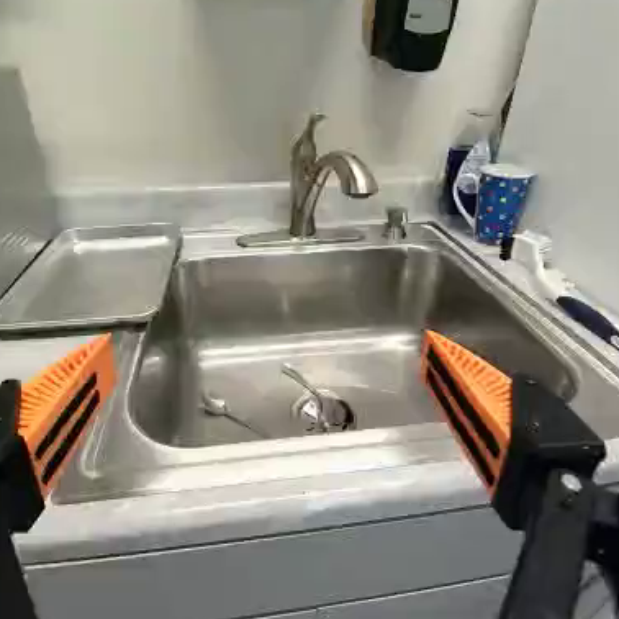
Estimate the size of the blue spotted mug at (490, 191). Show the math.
True size ≈ 14.6 cm
Edges: (475, 237), (500, 164)
Size in pixels = √((500 - 475)² + (237 - 164)²) = 77 px
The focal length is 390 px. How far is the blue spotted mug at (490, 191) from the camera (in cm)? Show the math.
Distance = focal length · true size / size in pixels = 390 · 14.6 / 77 = 73.9 cm
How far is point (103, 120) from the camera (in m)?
0.752
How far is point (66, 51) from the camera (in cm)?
69.1
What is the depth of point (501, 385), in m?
0.139
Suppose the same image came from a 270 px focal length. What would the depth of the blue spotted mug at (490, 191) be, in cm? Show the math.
Distance = focal length · true size / size in pixels = 270 · 14.6 / 77 = 51.2 cm
